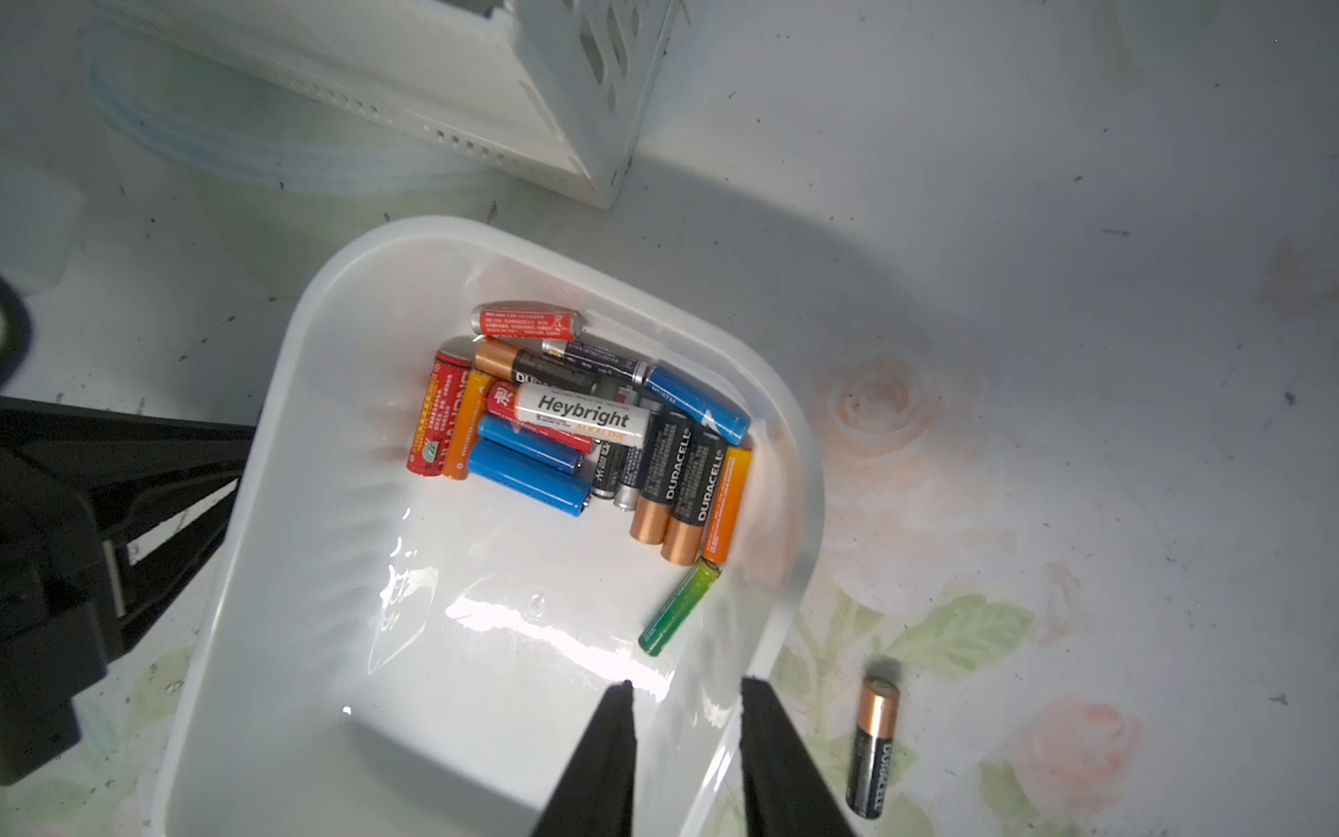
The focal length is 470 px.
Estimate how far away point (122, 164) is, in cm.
22.1
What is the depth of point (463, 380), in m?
0.19
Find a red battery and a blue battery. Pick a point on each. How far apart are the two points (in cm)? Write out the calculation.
Red battery: at (439, 411), depth ≈ 19.0 cm
Blue battery: at (495, 463), depth ≈ 18.9 cm
Gap in the image plane ≈ 3.0 cm
Depth gap = 19.0 - 18.9 = 0.1 cm
Straight-line distance = √(gap in the image plane² + depth gap²) = √(3.0² + 0.1²) = 3.0 cm
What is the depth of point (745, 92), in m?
0.18
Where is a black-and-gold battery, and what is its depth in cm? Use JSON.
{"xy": [872, 754], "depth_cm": 18.4}
